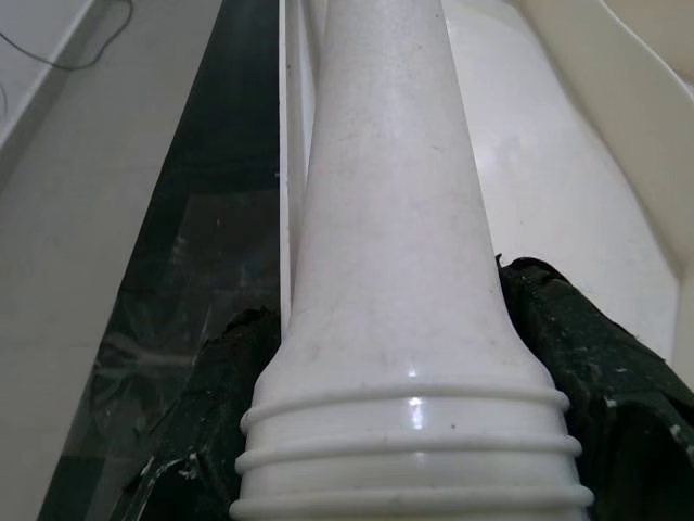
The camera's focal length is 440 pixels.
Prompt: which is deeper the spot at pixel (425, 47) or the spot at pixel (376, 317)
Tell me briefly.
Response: the spot at pixel (425, 47)

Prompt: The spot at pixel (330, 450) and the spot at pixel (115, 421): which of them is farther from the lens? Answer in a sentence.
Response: The spot at pixel (115, 421), it's more distant.

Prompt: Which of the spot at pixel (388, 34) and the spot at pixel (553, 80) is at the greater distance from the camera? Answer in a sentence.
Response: That's the spot at pixel (553, 80).

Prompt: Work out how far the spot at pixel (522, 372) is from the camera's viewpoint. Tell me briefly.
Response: Around 6.1 centimetres.

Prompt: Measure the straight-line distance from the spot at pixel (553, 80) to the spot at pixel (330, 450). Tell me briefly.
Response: Around 20.1 centimetres.

